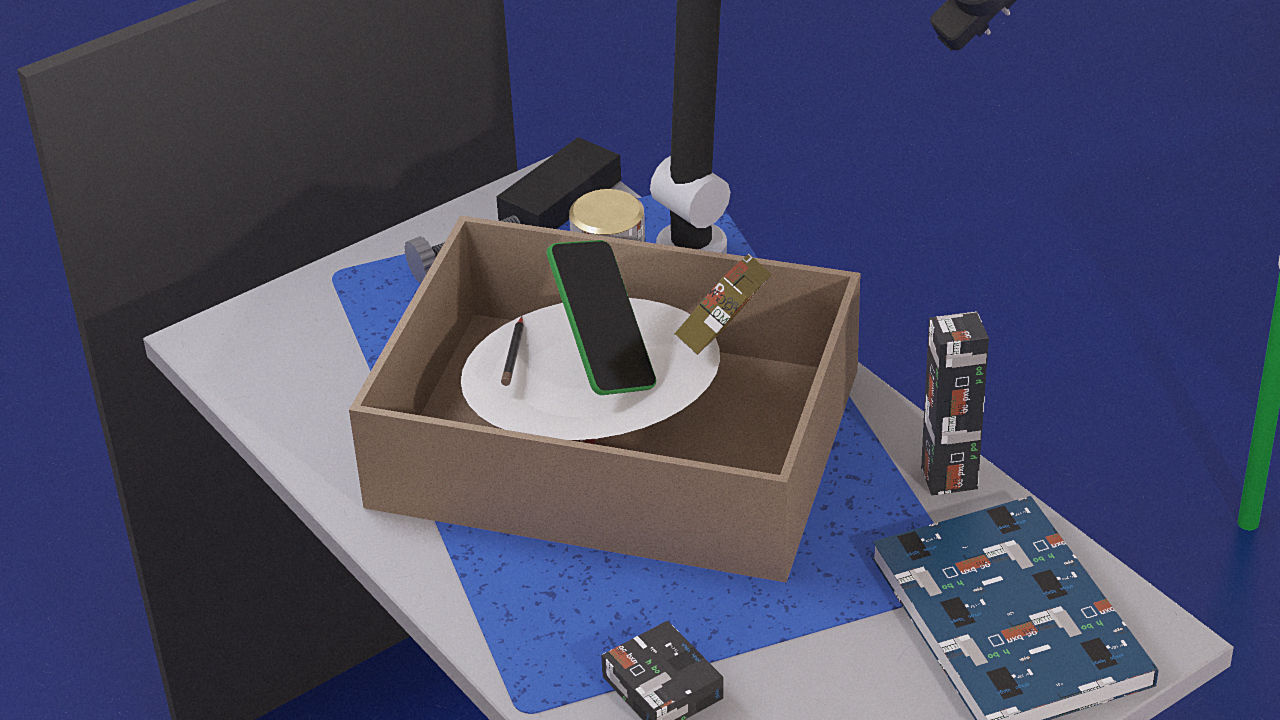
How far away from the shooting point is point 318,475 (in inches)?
88.81

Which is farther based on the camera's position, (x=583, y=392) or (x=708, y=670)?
(x=583, y=392)

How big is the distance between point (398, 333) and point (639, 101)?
1.925 meters

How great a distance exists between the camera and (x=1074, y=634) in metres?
2.032

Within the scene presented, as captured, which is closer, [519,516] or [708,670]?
[708,670]

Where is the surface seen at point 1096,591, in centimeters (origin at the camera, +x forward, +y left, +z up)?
(207.0, -39.3, -19.9)

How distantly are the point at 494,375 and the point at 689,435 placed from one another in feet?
0.634

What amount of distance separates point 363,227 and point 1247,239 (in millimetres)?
1609

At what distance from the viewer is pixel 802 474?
211.8cm

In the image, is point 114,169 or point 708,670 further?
point 114,169

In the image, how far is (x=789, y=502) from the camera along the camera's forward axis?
6.805 feet

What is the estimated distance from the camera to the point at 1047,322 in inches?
141.34

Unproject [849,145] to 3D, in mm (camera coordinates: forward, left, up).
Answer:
(3964, -345, 354)

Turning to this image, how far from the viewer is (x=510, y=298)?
2399 mm

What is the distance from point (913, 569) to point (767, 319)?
0.336 meters

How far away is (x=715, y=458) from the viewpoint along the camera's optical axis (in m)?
2.247

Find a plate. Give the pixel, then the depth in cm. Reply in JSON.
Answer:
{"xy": [563, 384], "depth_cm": 223.2}

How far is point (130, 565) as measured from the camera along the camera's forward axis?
3.259 meters
